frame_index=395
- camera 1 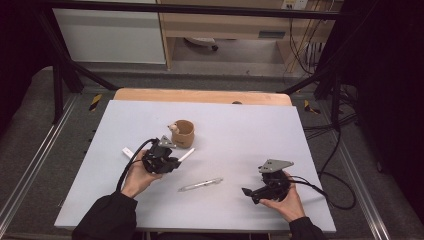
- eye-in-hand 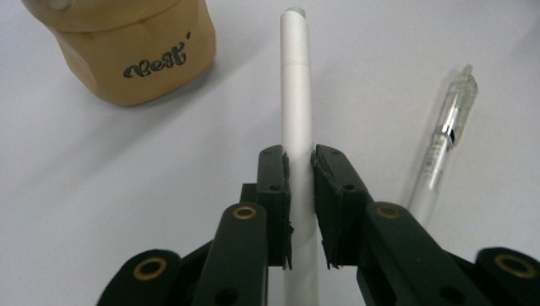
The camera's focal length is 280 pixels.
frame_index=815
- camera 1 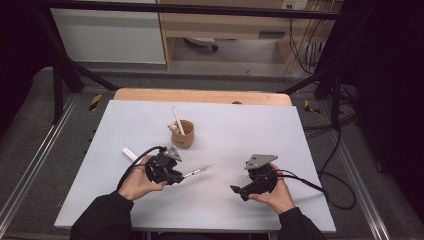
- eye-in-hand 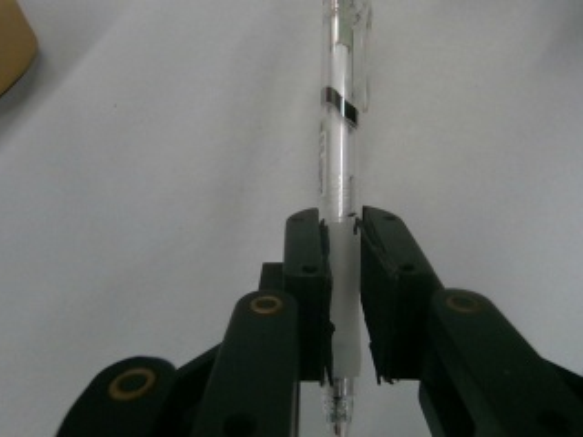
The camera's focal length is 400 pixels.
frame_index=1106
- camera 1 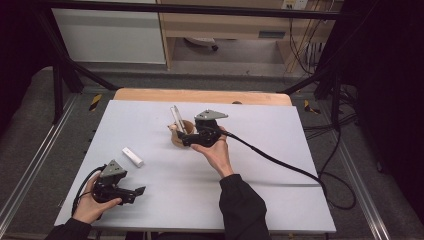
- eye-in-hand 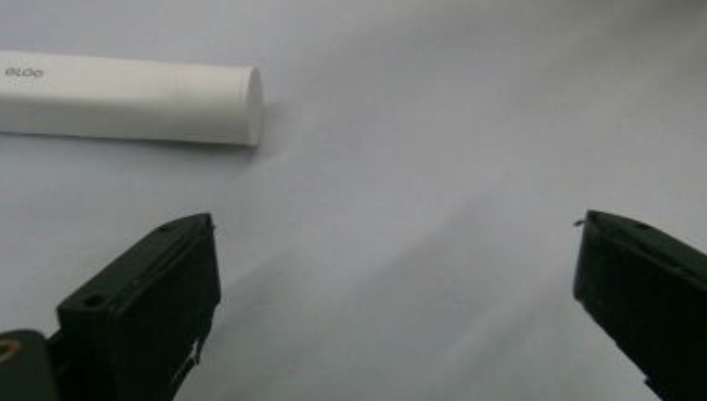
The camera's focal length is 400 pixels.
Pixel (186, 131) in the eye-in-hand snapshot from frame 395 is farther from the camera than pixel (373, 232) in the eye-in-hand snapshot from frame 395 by 0.10 m.
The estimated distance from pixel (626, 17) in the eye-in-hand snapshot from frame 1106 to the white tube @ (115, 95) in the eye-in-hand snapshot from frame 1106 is 0.22 m.
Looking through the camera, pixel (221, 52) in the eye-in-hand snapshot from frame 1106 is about 0.16 m away.
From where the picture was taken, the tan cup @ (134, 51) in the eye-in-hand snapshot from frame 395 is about 0.13 m away.
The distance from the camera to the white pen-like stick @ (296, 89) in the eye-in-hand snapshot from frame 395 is 0.10 m.
